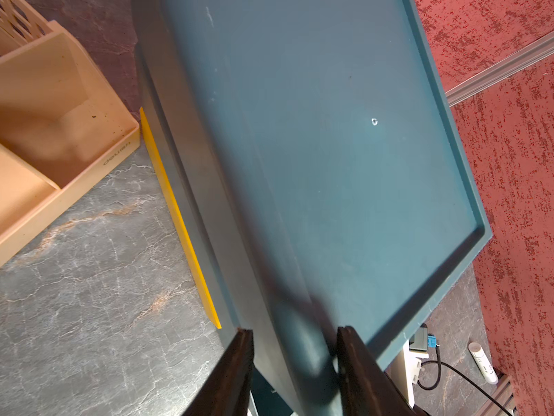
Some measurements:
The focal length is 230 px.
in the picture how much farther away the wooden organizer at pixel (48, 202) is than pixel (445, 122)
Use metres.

0.032 meters

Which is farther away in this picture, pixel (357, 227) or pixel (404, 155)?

pixel (404, 155)

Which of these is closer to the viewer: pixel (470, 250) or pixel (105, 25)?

pixel (470, 250)

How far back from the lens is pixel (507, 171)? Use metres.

0.553 meters

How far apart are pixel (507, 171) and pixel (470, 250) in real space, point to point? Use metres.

0.618 meters

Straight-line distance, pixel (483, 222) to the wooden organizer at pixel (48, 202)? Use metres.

0.344 meters

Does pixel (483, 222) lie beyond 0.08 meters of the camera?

yes

